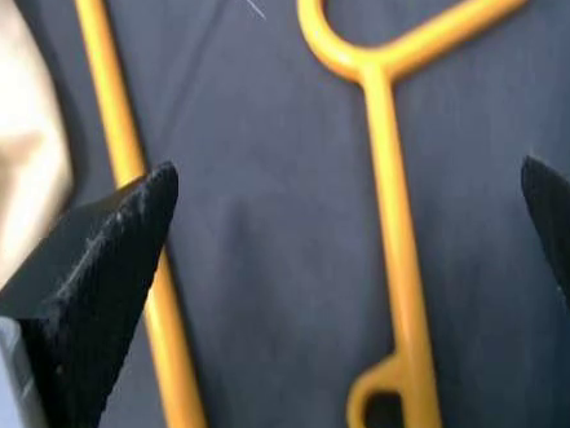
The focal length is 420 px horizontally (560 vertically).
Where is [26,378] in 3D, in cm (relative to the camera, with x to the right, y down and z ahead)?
(-4.2, 2.0, 7.3)

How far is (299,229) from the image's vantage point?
16.0cm

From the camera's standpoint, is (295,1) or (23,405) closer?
(23,405)

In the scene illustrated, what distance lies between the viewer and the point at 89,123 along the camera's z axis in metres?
0.183

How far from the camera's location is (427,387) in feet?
0.468

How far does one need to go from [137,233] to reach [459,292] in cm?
11.4

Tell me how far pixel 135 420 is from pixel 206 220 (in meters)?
0.057

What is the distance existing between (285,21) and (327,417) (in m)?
0.124

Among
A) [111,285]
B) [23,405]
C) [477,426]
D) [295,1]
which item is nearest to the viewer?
[23,405]

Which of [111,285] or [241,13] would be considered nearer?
[111,285]

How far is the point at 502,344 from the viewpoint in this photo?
0.149 m

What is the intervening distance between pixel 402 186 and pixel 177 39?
0.107m

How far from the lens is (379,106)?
0.167 metres

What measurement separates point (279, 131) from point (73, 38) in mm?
103

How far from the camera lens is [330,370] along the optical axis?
0.149m

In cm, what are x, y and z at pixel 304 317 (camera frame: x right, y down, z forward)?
(0.7, 2.8, 15.3)

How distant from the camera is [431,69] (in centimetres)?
17.6

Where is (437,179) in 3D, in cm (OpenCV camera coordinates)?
(6.2, -1.1, 16.6)

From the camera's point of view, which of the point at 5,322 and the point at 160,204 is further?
the point at 160,204

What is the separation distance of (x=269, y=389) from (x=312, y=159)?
0.067 metres

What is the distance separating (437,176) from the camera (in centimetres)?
16.6

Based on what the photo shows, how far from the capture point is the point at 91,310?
0.085 metres

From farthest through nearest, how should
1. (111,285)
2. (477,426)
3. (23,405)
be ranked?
1. (477,426)
2. (111,285)
3. (23,405)
